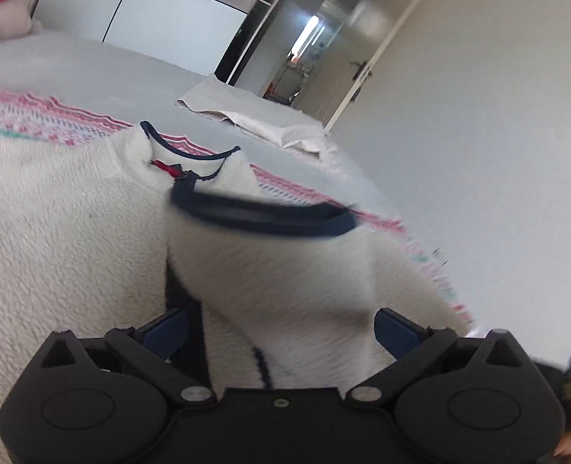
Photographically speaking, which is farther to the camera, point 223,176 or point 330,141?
point 330,141

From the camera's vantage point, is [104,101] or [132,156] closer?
[132,156]

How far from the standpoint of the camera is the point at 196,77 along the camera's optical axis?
1.024m

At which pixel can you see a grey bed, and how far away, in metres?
(103,72), 0.568 metres

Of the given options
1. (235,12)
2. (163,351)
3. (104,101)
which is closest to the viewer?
(163,351)

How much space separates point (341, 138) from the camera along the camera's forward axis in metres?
2.006

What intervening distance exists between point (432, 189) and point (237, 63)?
4.985 ft

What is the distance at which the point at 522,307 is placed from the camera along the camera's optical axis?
2.797 ft

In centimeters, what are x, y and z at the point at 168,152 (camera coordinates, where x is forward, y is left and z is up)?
(36.2, 15.9, 11.0)

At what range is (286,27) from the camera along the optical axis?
2.980 metres

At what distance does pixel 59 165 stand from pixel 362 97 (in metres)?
2.045

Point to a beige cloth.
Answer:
[248, 114]

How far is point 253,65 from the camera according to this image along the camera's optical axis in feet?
10.525

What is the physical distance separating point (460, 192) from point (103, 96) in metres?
1.451

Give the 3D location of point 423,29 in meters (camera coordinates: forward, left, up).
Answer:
(1.459, -0.957, 1.406)

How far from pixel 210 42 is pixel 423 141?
148.0 cm

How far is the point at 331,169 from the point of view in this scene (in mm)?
842

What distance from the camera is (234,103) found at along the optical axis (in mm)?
871

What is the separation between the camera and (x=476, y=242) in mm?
1119
